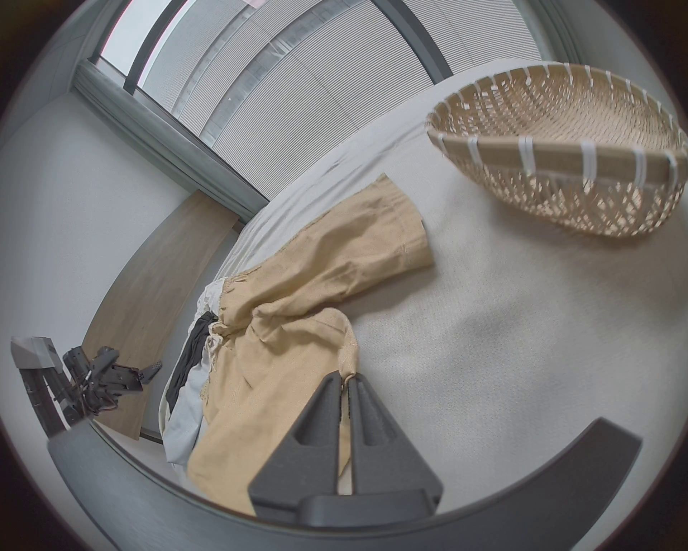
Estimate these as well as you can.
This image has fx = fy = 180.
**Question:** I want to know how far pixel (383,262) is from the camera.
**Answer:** 15.2cm

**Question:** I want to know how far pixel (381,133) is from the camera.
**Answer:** 48.3cm

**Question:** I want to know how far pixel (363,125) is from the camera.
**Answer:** 88.6cm

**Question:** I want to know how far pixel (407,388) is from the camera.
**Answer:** 11.2cm

